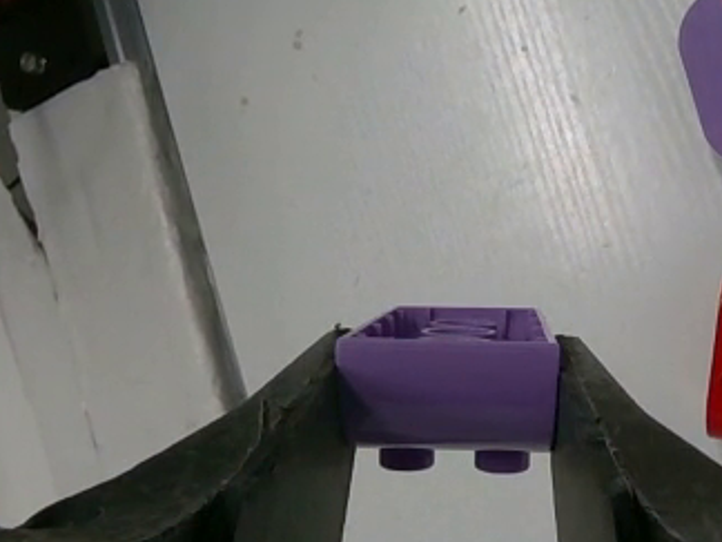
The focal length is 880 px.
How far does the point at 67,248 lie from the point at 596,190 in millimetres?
286

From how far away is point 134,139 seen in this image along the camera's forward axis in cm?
45.4

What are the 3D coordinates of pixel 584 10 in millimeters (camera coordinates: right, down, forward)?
(88, -102, 332)

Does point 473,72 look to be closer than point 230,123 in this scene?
Yes

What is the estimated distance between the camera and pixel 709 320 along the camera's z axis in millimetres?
310

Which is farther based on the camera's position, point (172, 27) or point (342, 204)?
point (172, 27)

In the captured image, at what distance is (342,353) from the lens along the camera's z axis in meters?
0.131

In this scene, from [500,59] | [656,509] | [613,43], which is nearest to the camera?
[656,509]

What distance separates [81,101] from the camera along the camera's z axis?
47.0 centimetres

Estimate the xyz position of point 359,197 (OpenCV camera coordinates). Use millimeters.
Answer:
(0, -33, 391)

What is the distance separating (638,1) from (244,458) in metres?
0.283

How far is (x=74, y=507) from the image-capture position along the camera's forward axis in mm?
82

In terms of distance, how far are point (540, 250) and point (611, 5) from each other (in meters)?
0.100

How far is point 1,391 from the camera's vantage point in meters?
0.533

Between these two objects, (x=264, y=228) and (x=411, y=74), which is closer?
(x=411, y=74)

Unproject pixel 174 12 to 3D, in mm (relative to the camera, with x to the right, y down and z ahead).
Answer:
(-91, -128, 445)

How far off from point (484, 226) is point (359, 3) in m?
0.116

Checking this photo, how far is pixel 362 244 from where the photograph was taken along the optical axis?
391 mm

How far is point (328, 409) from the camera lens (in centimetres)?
12.1

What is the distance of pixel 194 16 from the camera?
0.439m

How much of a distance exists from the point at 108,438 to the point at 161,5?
0.221 metres

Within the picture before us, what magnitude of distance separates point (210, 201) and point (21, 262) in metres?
0.139

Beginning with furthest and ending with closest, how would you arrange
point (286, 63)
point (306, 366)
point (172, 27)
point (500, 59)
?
1. point (172, 27)
2. point (286, 63)
3. point (500, 59)
4. point (306, 366)
